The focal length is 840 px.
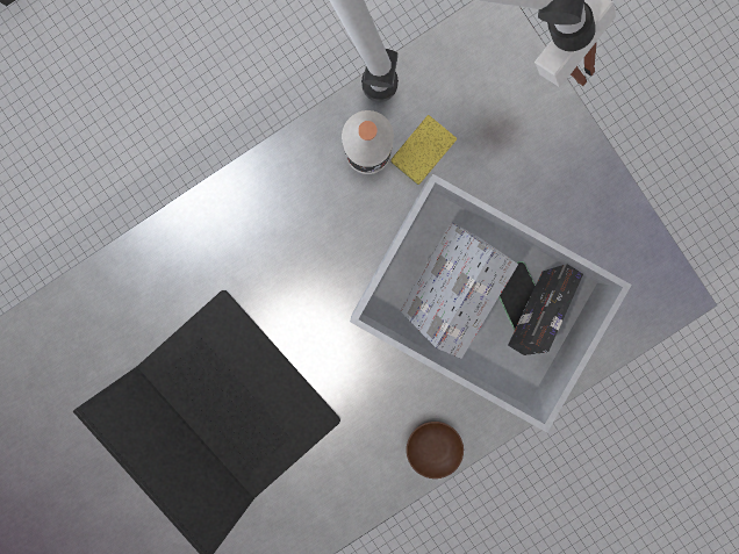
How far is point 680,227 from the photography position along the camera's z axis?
7.903 feet

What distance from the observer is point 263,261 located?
164.7 cm

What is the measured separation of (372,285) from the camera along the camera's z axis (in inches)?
58.20

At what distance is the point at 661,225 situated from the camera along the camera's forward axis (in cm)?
164.3

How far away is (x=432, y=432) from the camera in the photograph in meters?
1.655

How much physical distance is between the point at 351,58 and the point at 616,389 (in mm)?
1220

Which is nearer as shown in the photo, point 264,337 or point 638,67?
point 264,337

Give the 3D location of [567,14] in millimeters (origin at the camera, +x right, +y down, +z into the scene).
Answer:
(243, -322, 1024)

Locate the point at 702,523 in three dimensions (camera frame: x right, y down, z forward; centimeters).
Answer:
(95.8, 70.9, 244.1)

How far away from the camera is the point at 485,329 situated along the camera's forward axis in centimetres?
164.8

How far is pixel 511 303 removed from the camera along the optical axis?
163.8 centimetres

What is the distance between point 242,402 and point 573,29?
946 mm

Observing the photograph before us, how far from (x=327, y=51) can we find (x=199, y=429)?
1.224m

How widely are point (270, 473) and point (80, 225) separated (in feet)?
3.710

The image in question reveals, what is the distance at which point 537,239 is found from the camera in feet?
4.855

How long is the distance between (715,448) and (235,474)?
1484 millimetres

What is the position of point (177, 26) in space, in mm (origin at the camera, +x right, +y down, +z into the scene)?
(-555, -725, 2388)

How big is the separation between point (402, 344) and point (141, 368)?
537mm

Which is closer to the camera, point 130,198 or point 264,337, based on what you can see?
point 264,337

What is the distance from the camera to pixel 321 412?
1646 mm
